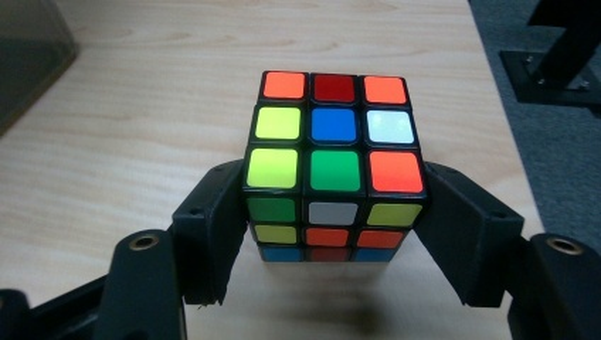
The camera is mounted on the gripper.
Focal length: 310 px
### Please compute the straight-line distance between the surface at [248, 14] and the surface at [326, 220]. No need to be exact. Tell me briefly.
Approximately 23 cm.

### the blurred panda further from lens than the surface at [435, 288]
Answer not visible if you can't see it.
not visible

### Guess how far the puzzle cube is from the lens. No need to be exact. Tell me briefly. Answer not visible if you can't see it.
9 cm or so.

